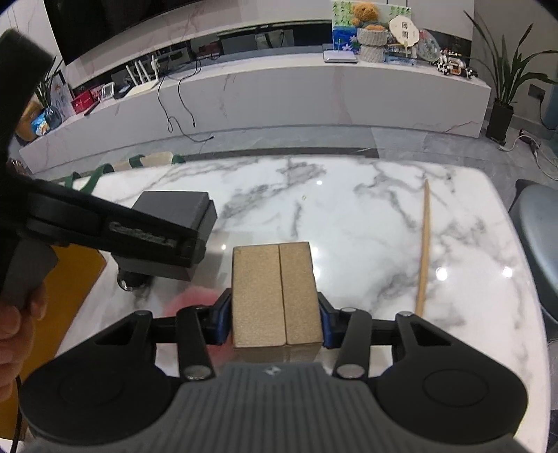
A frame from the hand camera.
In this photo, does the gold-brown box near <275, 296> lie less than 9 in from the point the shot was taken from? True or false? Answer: True.
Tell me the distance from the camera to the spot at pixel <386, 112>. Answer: 40.6 in.
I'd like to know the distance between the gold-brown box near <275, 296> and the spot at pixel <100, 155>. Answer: 71.7 in.
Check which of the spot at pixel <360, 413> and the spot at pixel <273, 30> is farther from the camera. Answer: The spot at pixel <273, 30>.
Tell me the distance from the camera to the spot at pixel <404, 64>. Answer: 34.9 in.
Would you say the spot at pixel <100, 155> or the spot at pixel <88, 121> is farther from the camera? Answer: The spot at pixel <100, 155>.
